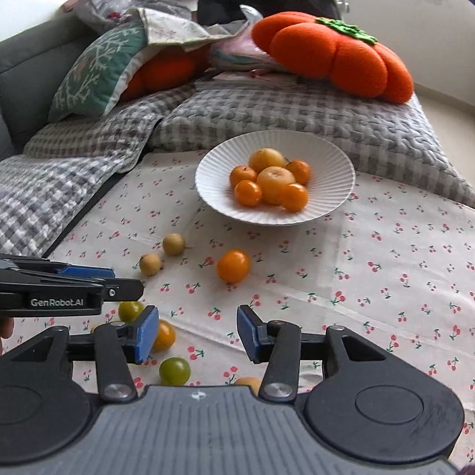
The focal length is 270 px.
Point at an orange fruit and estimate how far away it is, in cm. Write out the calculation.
Position in the image: (234, 265)
Edges: (221, 279), (246, 254)
Size in pixels = √((246 - 221)² + (279 - 254)²) = 35 px
Physical size ≈ 3.7 cm
Distance from the camera = focal length · physical size / size in pixels = 270 · 3.7 / 35 = 28.5 cm
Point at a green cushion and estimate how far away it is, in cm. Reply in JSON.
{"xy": [97, 69], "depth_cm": 48.8}
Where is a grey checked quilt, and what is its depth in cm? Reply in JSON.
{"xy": [272, 109], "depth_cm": 40.6}
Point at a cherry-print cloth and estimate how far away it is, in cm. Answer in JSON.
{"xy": [382, 277], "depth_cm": 24.7}
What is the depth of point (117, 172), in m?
0.471
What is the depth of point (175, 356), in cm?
24.9
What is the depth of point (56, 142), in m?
0.624
